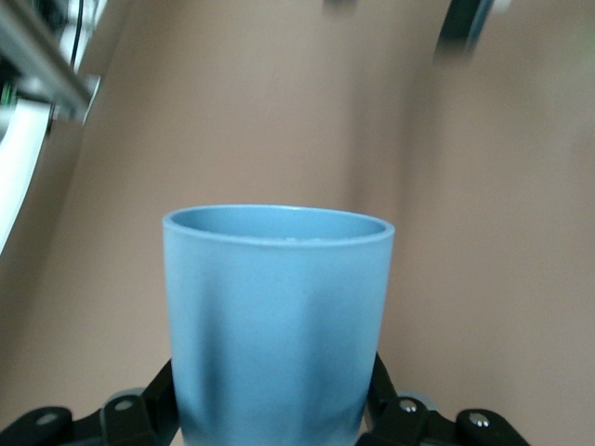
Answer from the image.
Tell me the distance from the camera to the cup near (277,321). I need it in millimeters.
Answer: approx. 93 millimetres
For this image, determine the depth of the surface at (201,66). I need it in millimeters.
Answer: approx. 569 millimetres
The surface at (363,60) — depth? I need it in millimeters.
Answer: approx. 597 millimetres
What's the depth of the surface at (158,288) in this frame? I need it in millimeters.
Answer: approx. 470 millimetres
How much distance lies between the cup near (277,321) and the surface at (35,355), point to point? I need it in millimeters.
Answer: approx. 484 millimetres
